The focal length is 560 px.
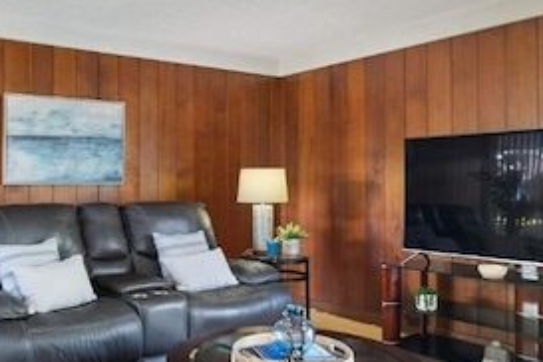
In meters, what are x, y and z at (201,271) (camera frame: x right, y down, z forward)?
(-0.50, 0.62, 3.81)

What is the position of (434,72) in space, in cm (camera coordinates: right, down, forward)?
(119, -83, 459)

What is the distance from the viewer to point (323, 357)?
2.29m

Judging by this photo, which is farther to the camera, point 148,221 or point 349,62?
point 349,62

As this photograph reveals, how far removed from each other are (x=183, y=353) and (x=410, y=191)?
2.57m

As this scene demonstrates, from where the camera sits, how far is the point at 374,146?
196 inches

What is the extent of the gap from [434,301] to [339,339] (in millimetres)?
1659

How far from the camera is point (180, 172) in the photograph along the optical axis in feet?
16.3

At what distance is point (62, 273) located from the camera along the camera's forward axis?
318cm

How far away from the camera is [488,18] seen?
4.29m

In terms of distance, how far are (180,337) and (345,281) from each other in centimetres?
218

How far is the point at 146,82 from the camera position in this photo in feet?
15.5

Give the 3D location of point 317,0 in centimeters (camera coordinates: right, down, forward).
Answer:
(28, -123, 395)

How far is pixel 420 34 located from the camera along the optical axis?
15.2 feet

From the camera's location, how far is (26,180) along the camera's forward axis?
3.96 metres

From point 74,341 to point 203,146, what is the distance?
104 inches

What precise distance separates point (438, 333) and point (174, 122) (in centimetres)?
268

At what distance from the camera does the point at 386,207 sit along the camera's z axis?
488 centimetres

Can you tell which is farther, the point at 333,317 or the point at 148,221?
the point at 333,317

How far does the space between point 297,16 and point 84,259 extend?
7.79 ft

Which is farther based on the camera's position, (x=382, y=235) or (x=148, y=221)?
(x=382, y=235)
